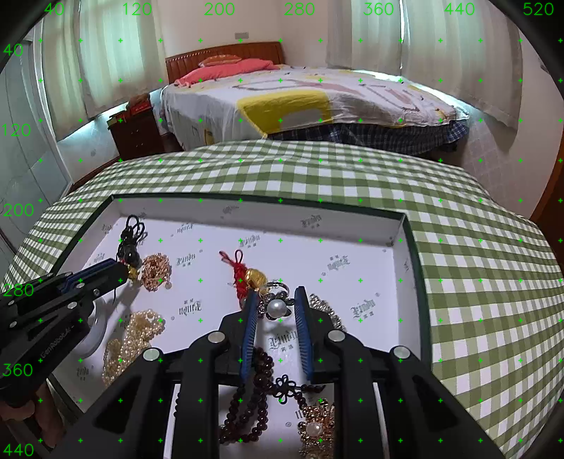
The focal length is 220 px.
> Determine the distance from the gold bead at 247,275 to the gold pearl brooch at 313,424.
10.7 centimetres.
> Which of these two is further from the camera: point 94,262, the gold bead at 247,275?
Point 94,262.
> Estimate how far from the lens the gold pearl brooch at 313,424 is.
8.2 centimetres.
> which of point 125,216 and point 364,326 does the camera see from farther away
Point 125,216.
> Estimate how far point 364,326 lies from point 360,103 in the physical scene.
56.2 centimetres.
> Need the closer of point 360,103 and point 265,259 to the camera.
Point 265,259.
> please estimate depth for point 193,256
18.2 centimetres.
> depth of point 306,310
9.7 centimetres.
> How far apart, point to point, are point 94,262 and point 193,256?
13.9 centimetres.
